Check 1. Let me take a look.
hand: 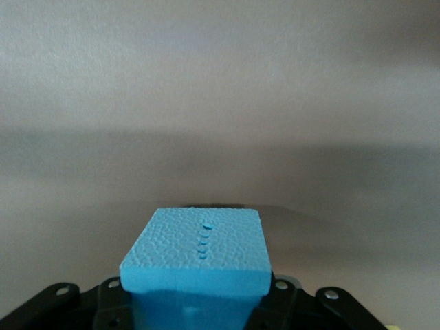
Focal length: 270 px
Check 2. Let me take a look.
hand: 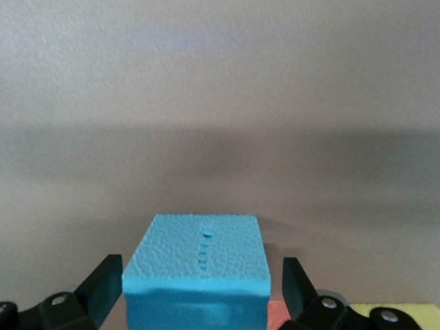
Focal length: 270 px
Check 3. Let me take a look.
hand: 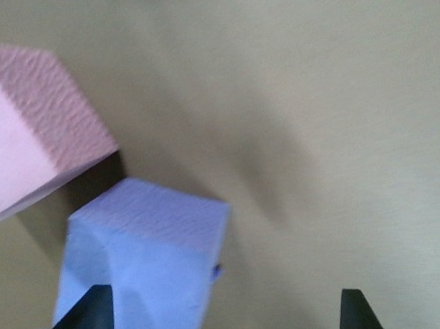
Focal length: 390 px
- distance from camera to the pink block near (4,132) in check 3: 0.156 meters.
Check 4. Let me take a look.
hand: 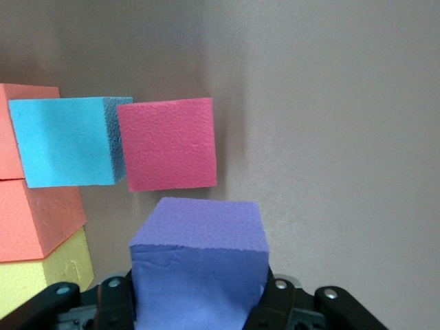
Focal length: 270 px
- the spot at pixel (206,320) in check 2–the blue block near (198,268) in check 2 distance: 0.020 meters.
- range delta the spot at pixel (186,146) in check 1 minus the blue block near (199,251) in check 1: 0.055 meters.
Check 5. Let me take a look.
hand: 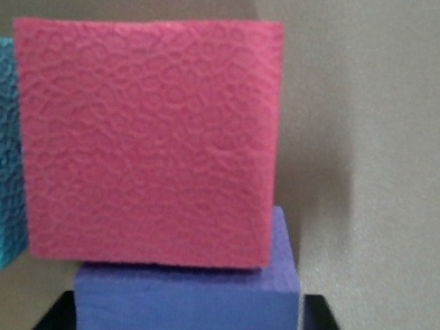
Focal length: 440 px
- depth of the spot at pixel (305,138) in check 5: 0.157 meters.
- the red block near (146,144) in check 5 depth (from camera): 0.099 meters.
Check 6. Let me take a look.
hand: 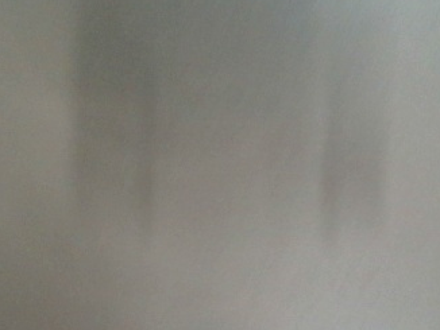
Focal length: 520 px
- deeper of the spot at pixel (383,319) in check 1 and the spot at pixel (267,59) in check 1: The spot at pixel (383,319) in check 1.
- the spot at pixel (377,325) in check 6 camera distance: 0.267 meters.
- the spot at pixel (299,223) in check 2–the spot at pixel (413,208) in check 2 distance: 0.065 meters.
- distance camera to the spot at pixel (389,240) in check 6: 0.268 meters.
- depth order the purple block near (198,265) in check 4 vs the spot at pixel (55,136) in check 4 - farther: The spot at pixel (55,136) in check 4.
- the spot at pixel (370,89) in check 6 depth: 0.273 meters.
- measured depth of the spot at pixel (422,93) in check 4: 0.224 meters.
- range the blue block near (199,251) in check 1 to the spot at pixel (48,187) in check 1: 0.120 meters.
